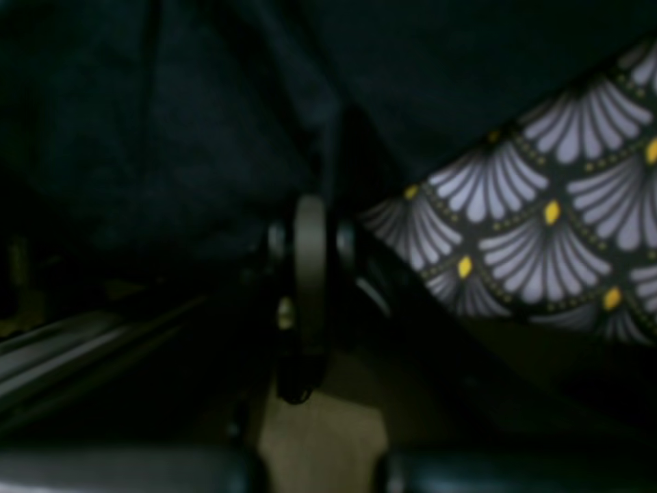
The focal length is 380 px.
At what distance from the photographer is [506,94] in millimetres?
101

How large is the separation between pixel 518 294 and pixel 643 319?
0.107 ft

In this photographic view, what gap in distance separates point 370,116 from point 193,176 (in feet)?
0.18

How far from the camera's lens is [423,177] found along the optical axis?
0.353 feet

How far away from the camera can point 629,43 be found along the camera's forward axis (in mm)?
93

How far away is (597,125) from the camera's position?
3.87 inches

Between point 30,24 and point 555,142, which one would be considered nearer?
point 555,142

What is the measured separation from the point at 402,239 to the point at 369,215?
1.2 centimetres

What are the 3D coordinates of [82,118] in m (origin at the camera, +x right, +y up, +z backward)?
(-0.084, 0.043, -0.126)

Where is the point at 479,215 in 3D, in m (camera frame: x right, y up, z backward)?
(0.042, 0.009, -0.106)

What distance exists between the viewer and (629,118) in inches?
3.81

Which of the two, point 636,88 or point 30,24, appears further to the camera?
point 30,24

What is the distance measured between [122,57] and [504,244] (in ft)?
0.43

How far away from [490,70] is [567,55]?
0.061 ft

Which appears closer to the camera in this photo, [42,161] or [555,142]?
[555,142]

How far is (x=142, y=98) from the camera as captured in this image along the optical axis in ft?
0.39

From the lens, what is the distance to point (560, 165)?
0.332ft

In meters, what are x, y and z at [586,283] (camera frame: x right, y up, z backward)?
(0.070, -0.010, -0.103)

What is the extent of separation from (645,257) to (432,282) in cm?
5.5

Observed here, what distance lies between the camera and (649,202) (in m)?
0.10

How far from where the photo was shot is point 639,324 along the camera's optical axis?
10.2cm
